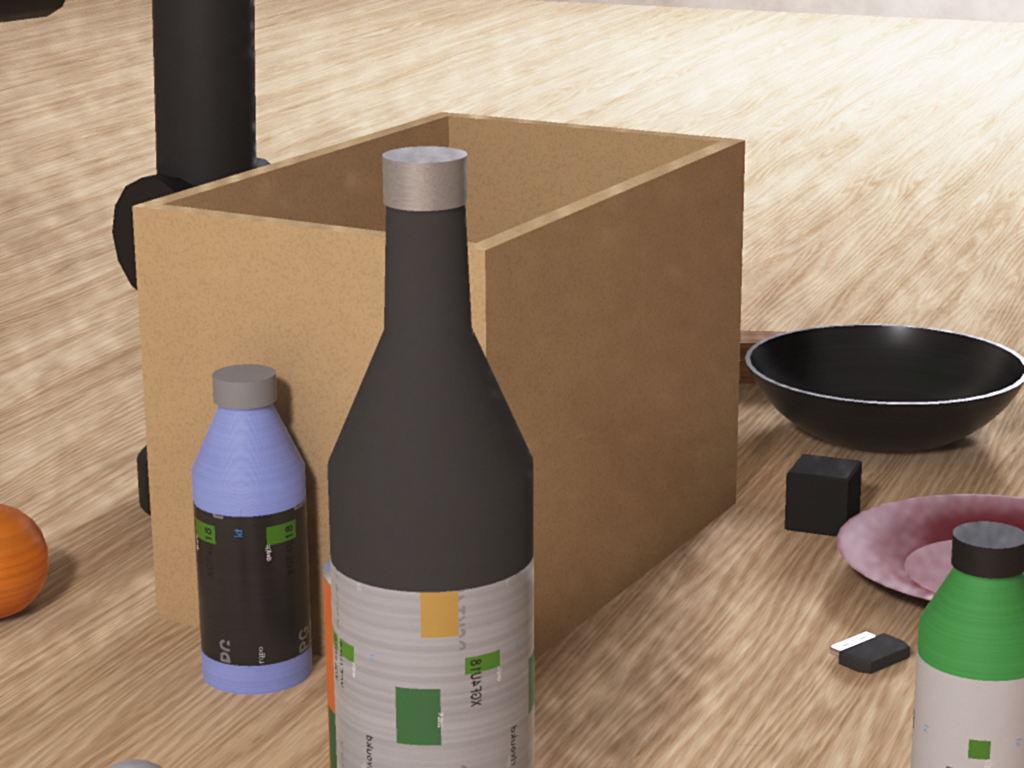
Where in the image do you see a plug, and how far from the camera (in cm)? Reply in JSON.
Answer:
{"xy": [870, 652], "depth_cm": 104.9}

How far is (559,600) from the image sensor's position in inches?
42.34

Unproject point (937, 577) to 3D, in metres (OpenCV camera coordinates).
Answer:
(0.230, 0.105, 1.149)

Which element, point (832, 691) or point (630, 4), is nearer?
point (832, 691)

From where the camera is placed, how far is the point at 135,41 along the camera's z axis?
10.349 ft

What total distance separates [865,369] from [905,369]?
0.088 ft

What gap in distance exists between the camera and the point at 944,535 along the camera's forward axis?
1204 mm

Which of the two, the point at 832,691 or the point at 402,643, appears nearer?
the point at 402,643

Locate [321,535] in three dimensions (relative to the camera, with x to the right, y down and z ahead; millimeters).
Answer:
(-94, 75, 1046)

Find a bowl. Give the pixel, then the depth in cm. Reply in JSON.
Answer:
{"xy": [886, 378], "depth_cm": 145.3}

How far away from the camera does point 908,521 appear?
3.964 feet

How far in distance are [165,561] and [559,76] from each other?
180.4cm

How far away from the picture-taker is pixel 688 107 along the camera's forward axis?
258.3 cm

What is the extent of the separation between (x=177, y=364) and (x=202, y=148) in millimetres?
173

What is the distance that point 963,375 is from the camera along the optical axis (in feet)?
4.691

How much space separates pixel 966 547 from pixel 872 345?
2.029ft

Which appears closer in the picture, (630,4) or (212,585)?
(212,585)

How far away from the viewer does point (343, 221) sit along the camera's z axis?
120.0 cm

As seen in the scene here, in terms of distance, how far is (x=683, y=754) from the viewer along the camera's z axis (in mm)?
962
